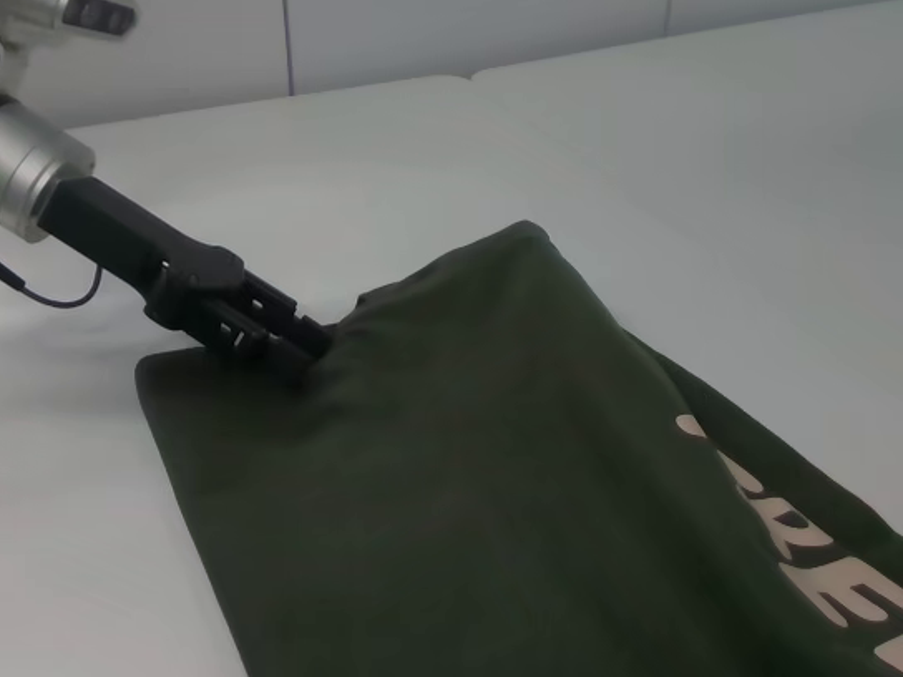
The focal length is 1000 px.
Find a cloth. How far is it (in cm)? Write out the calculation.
Pixel: (495, 490)
Edges: (161, 450), (790, 450)
Span in pixels = 790 - 161 = 629 px
Real span ~ 29.3 cm
Distance = focal length * real span / span in pixels = 1000 * 29.3 / 629 = 46.6 cm
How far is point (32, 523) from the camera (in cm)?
44.2
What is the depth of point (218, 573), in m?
0.413
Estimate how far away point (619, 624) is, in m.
0.387
